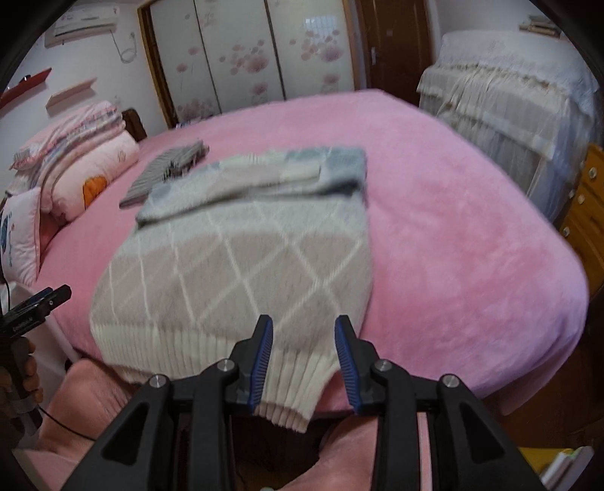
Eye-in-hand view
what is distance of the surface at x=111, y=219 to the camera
19.9 inches
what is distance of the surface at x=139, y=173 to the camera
31.7 inches
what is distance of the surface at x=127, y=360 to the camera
8.8 inches
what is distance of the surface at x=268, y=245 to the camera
10.9 inches
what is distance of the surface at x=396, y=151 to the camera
17.4 inches
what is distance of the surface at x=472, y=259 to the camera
8.9 inches
